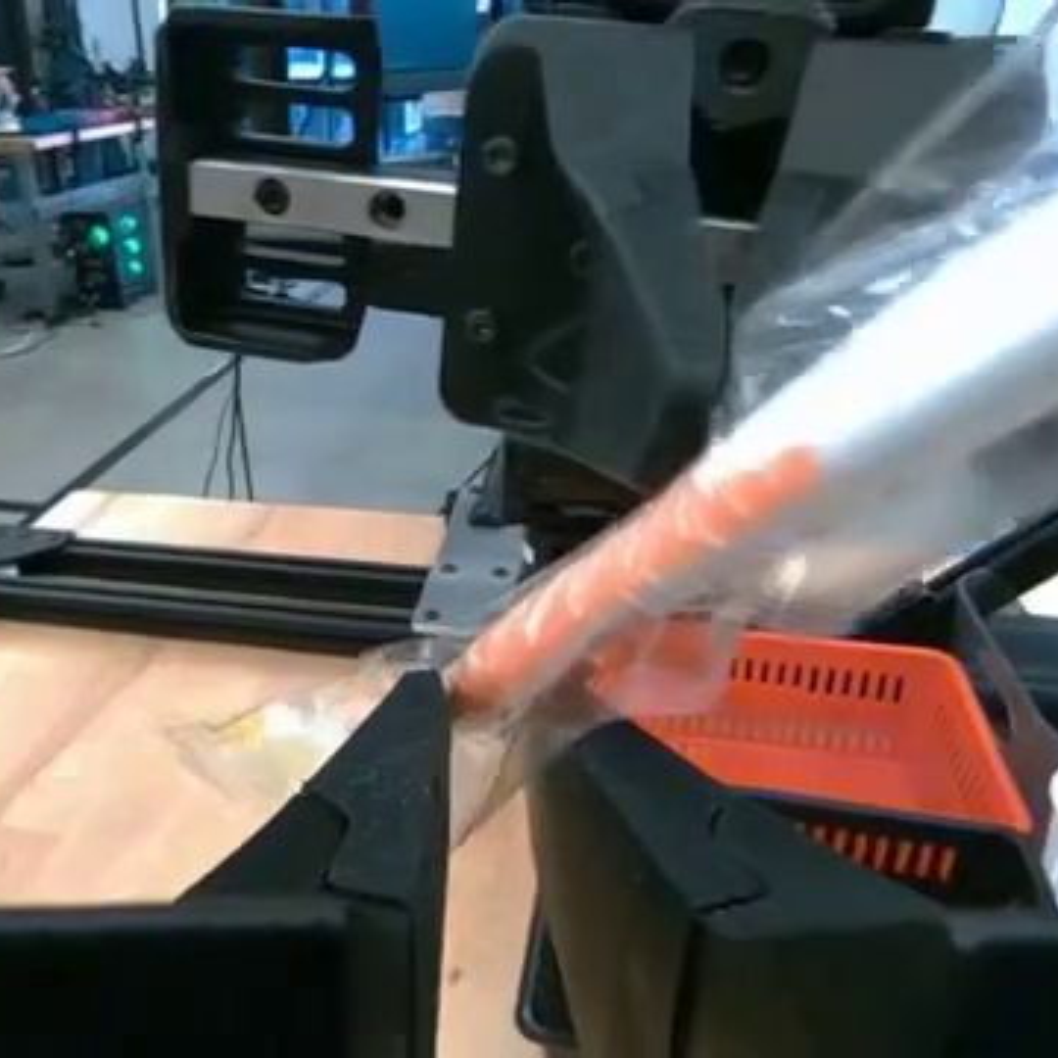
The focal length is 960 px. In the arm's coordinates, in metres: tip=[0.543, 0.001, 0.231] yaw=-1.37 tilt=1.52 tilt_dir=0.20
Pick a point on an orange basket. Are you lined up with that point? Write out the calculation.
Orange basket: pixel (841, 733)
Going straight down, the gripper lands: below the image
Offset right in the image: about 0.186 m
Offset up in the image: about 0.263 m
Image right, in the arm's axes = (cos(yaw), sin(yaw)) = (cos(-1.37), sin(-1.37)) = (0.199, -0.980)
Image up, in the arm's axes = (-sin(yaw), cos(yaw)) = (0.980, 0.199)
Move = offset right * image right + offset up * image up = 0.186 * (0.199, -0.980) + 0.263 * (0.980, 0.199) = (0.295, -0.130) m
Goal = tip + move = (0.543, 0.001) + (0.295, -0.130) = (0.838, -0.129) m
Distance to move = sqrt(0.295^2 + (-0.130)^2) = 0.322 m
Lined up (within 0.02 m)? 0.322 >= 0.02, so no
